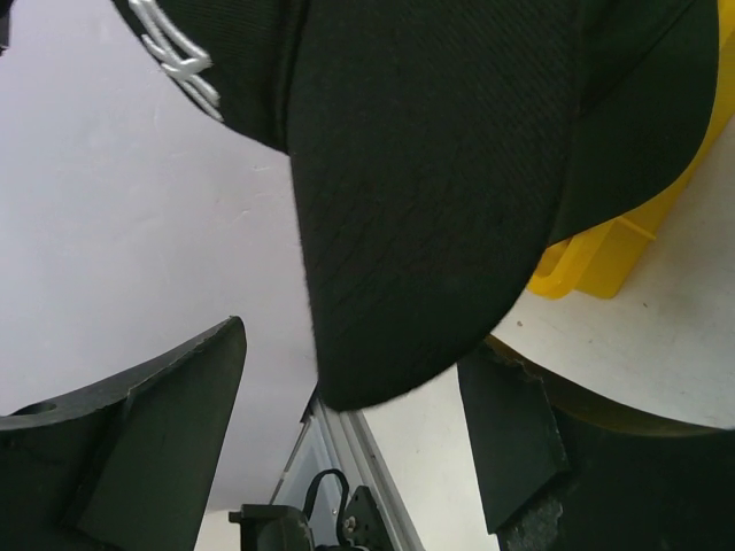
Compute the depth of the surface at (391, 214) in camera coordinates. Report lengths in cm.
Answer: Around 7.4 cm.
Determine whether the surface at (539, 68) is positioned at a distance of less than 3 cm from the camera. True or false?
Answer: false
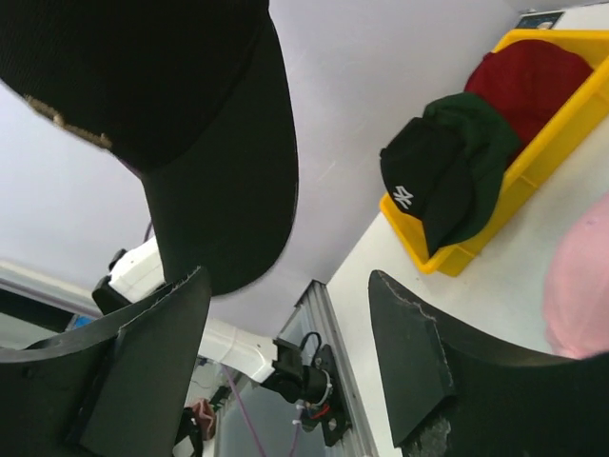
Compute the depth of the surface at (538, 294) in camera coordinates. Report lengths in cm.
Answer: Around 43.9 cm.
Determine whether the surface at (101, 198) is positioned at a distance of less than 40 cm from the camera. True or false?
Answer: false
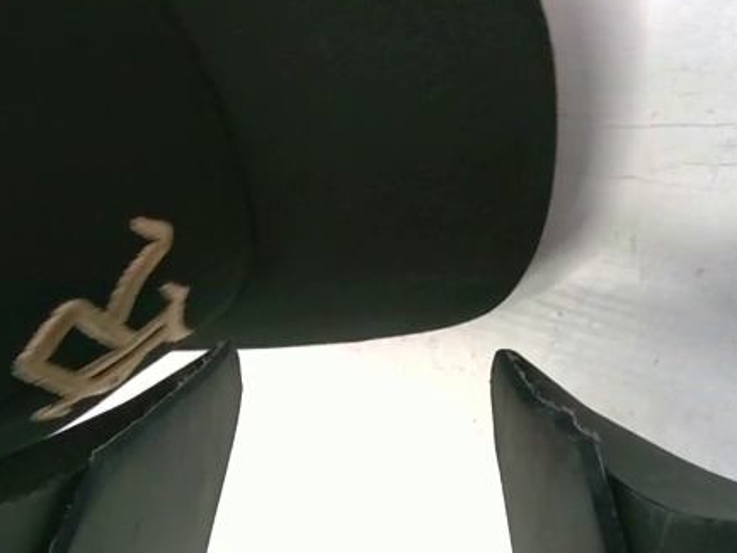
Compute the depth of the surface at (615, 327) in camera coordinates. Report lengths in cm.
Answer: Around 19.0 cm.
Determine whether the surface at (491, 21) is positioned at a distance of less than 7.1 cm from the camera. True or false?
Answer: false
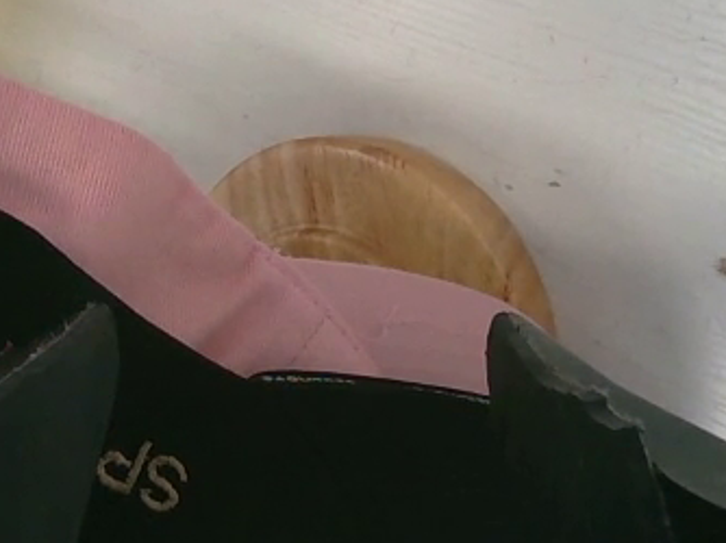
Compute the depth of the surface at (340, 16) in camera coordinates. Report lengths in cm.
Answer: Around 29.9 cm.
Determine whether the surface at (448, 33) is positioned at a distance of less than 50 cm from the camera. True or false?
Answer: true
